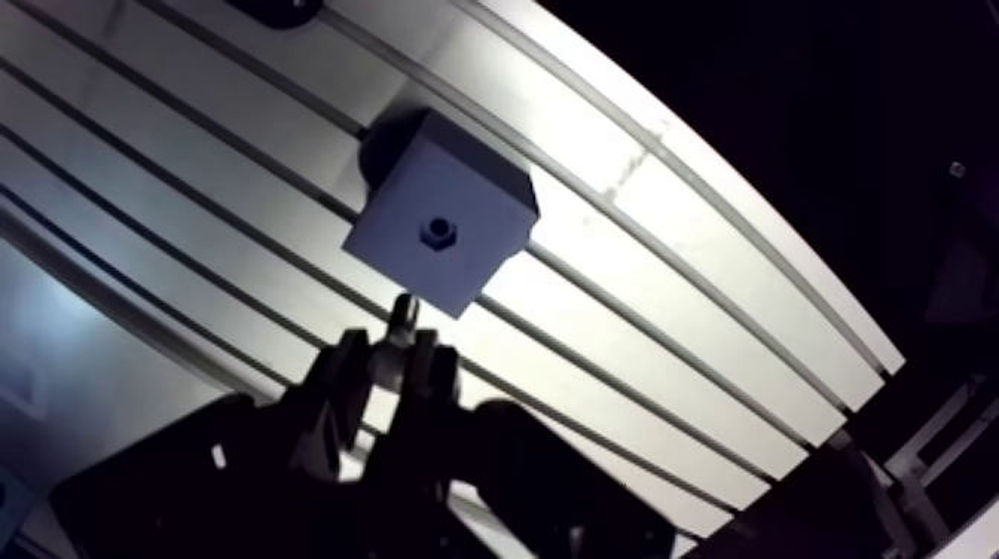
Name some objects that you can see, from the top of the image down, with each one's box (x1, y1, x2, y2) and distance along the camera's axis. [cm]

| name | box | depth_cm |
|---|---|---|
| gray square block | [343, 112, 540, 317] | 28.0 |
| metal hex nut | [421, 217, 458, 251] | 29.5 |

